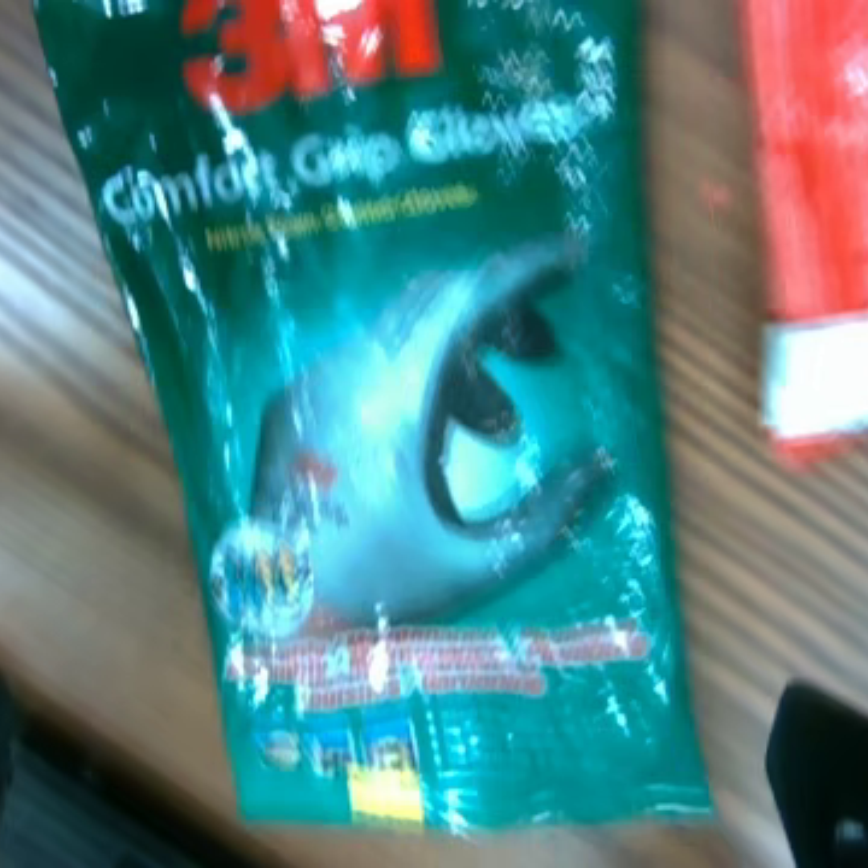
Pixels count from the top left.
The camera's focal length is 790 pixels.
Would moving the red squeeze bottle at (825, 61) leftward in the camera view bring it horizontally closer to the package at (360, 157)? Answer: yes
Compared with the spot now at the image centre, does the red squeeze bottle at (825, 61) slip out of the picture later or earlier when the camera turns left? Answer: earlier
